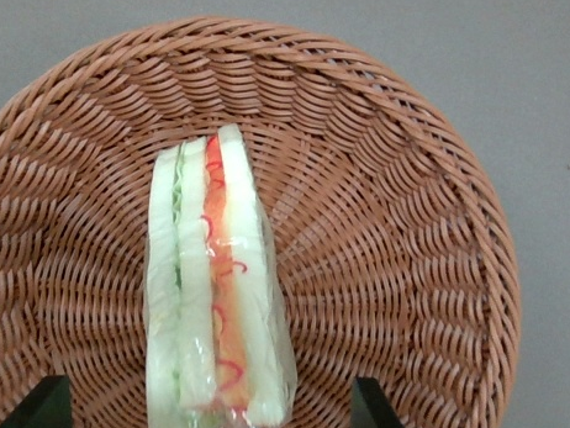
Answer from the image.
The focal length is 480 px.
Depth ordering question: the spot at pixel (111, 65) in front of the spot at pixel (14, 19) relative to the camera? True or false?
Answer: True.
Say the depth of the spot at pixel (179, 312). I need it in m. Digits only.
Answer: 0.178
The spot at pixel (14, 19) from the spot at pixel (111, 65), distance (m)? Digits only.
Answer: 0.102
